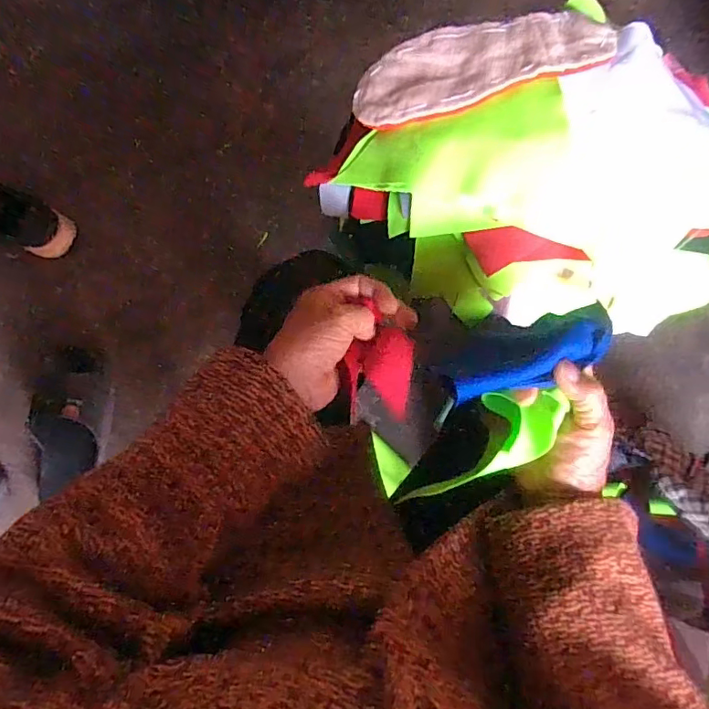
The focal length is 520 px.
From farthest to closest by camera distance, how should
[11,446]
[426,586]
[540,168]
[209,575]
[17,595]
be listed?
[11,446], [540,168], [426,586], [209,575], [17,595]

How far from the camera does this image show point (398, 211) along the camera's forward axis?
1.427 ft

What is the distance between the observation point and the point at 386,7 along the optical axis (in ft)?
3.653

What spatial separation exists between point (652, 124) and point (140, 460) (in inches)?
17.82

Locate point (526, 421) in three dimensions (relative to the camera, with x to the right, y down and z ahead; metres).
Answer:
(0.119, 0.046, 0.362)

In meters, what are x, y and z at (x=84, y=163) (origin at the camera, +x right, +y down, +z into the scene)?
(-0.468, -0.331, 0.901)

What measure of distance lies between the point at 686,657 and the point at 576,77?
2.372ft

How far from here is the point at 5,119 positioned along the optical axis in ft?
3.002

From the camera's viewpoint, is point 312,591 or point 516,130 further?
point 516,130

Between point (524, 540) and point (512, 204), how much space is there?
25.3cm

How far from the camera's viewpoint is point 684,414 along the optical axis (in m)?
0.877

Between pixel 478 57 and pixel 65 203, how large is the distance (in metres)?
0.773

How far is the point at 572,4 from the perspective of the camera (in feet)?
1.402

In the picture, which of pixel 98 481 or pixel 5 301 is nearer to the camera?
pixel 98 481

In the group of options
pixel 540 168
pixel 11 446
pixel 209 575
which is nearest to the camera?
pixel 209 575

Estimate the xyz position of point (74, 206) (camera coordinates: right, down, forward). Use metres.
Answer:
(-0.485, -0.255, 0.900)

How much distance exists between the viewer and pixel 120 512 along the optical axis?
0.964ft

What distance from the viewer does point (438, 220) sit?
1.404 ft

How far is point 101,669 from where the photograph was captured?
238mm

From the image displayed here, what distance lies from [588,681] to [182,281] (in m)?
0.829

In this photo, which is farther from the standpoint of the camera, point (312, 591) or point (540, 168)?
point (540, 168)

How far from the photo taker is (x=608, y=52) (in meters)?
0.402

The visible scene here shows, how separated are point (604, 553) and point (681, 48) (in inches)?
43.68
